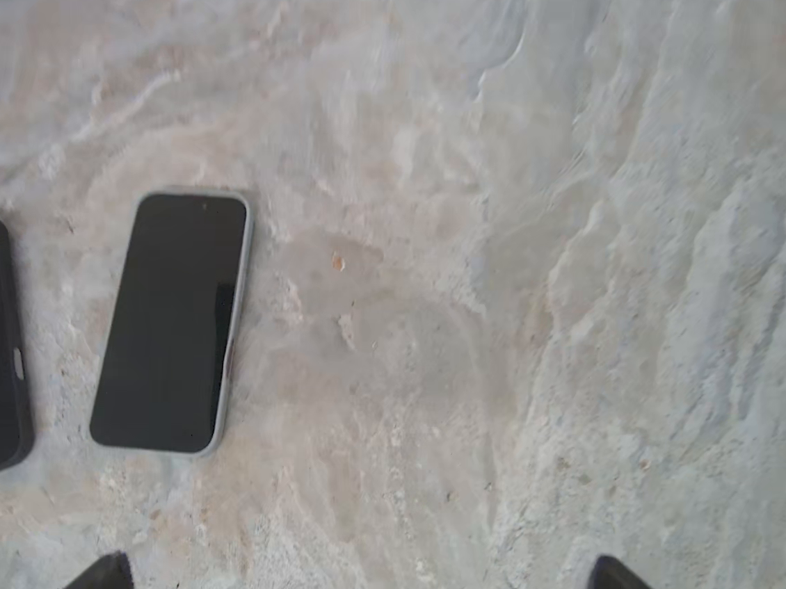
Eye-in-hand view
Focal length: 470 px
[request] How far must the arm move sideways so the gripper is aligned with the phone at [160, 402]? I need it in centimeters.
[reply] 10.2 to the left
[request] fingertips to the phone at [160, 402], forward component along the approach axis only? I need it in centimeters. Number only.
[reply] 15.4
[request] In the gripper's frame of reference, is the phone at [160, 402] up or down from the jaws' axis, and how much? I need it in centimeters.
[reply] 6.9 down
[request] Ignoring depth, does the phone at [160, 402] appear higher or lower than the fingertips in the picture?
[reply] higher
